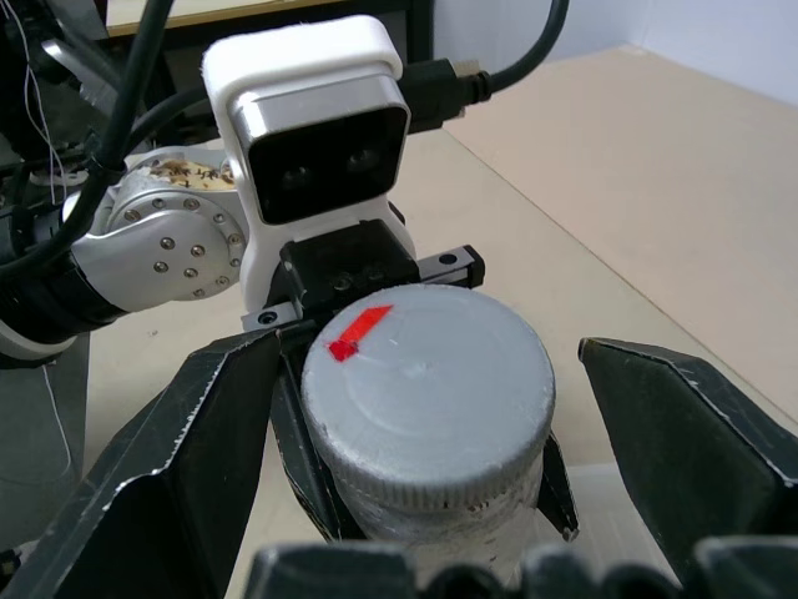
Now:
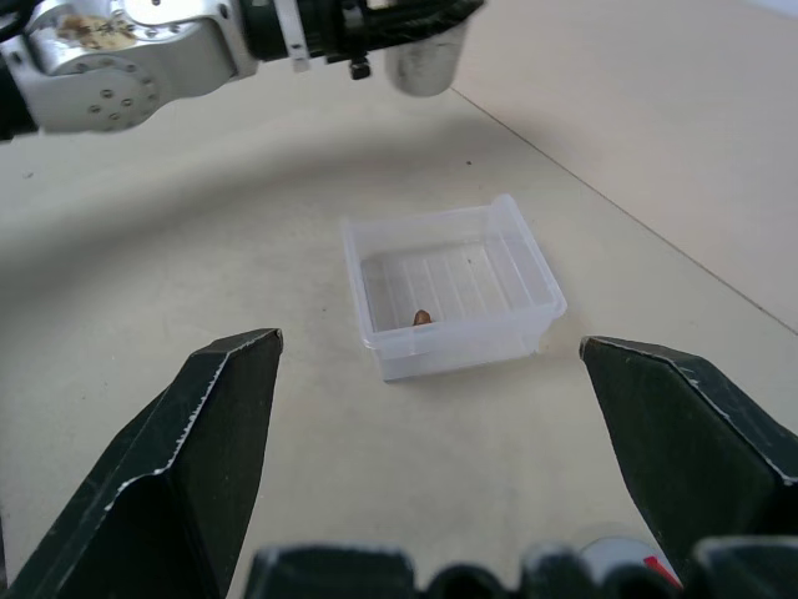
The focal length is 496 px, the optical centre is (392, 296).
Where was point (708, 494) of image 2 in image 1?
on the gripper
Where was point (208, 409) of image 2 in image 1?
on the gripper
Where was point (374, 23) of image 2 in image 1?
moved
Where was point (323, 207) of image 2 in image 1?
hidden
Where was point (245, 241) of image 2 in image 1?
hidden
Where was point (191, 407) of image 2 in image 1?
on the gripper
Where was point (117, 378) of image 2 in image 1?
out of view
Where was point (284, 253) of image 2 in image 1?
hidden
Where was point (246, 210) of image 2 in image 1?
hidden
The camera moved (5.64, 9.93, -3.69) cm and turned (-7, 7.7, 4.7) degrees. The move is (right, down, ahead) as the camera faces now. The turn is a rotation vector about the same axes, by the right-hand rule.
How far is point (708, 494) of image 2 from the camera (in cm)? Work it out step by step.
Same point in image 1: it moves with the camera, so can't triangulate
Depth by eye ≈ 6.7 cm
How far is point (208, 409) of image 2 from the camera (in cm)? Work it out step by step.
Same point in image 1: it moves with the camera, so can't triangulate
Depth by eye ≈ 6.7 cm
